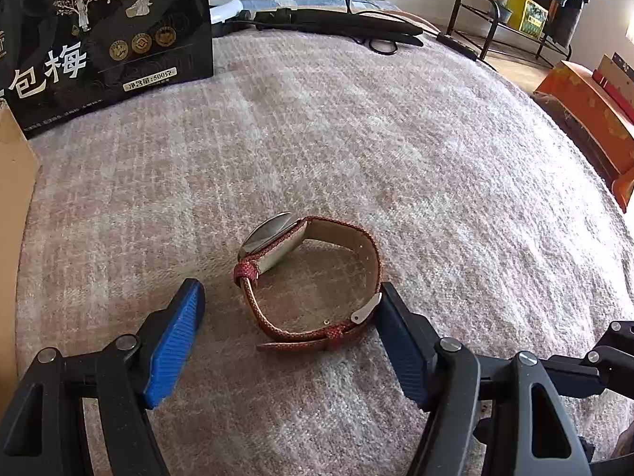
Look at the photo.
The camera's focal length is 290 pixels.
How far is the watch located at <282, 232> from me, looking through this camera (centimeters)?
11.7
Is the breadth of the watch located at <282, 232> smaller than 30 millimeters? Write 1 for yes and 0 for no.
0
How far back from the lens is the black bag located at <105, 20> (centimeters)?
15.9
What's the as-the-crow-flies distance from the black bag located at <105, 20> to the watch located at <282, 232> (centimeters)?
21.1
